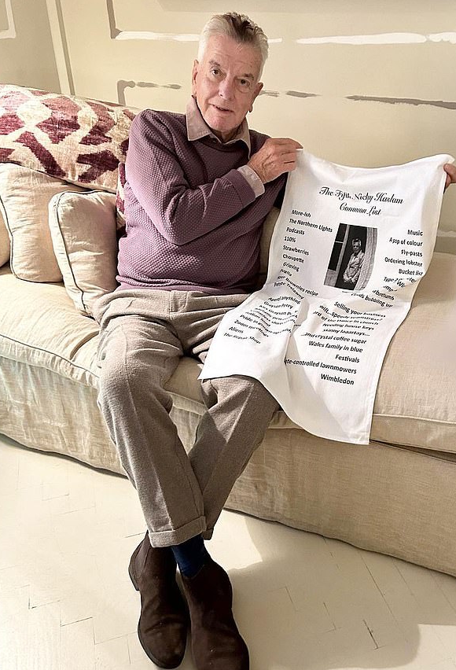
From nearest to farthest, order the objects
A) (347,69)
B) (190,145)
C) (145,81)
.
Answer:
(190,145), (347,69), (145,81)

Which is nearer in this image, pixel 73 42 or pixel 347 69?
pixel 347 69

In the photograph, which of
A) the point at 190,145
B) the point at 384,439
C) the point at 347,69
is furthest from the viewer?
the point at 347,69

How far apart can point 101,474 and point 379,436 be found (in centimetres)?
82

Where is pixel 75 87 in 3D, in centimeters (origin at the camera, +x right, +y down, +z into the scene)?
(-62, -101, 267)

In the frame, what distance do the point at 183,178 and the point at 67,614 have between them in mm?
1055

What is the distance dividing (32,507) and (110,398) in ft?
1.79

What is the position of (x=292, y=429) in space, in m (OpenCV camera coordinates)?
(0.15, 0.22, 1.51)

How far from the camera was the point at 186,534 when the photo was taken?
1.32 metres

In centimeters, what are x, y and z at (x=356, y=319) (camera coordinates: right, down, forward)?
(31, -4, 158)

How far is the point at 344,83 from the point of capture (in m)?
2.08

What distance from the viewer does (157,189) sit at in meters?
1.62

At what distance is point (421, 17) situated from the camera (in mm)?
1875

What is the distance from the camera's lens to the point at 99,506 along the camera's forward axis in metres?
1.71

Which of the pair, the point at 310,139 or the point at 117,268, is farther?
the point at 310,139

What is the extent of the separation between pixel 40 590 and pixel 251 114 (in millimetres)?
1670

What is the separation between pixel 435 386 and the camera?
137 cm

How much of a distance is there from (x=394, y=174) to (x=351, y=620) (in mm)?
1071

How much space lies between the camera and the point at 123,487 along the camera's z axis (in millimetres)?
1777

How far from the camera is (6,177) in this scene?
1908 millimetres

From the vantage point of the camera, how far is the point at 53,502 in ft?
5.64

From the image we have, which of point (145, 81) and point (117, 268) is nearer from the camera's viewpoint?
point (117, 268)

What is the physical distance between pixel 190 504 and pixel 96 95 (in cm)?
188
